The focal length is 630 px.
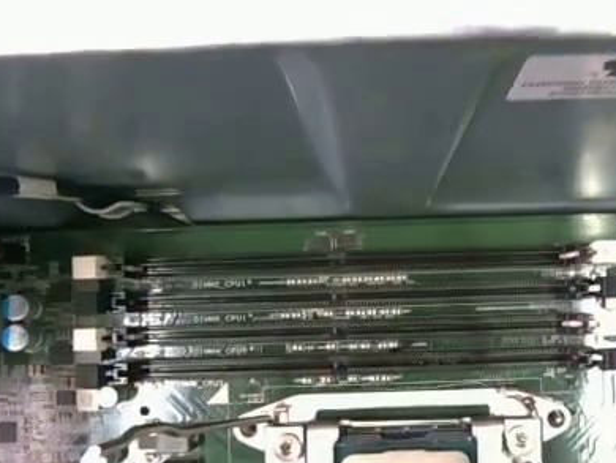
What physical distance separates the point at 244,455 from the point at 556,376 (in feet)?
0.33

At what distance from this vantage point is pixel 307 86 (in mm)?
91

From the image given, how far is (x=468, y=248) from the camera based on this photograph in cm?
18.8

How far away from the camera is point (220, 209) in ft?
0.64

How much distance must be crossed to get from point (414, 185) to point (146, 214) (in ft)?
0.28

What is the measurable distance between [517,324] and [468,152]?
0.08 metres

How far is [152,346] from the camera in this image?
0.19 metres

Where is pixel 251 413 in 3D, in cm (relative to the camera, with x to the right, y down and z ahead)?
(-1.7, 5.5, 18.9)

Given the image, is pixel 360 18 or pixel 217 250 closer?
pixel 360 18

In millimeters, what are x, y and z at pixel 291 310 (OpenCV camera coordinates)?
(-5, 24, 192)

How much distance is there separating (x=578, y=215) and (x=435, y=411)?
0.246 feet

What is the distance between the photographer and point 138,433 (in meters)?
0.19

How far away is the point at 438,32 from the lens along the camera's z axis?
1.85 inches

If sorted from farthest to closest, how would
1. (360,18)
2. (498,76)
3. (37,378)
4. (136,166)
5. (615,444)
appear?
1. (37,378)
2. (615,444)
3. (136,166)
4. (498,76)
5. (360,18)

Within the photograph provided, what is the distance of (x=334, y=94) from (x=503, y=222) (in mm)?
110

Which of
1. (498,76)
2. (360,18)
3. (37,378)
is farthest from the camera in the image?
(37,378)

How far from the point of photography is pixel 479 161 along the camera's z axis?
13.3 cm

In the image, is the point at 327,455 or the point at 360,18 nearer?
the point at 360,18

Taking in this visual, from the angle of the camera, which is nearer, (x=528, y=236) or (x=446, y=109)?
(x=446, y=109)

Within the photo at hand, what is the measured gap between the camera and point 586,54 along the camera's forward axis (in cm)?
7.7

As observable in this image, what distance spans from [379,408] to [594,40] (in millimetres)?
154

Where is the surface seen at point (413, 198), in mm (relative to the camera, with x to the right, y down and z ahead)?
(29, -9, 173)

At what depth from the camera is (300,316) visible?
0.19 meters
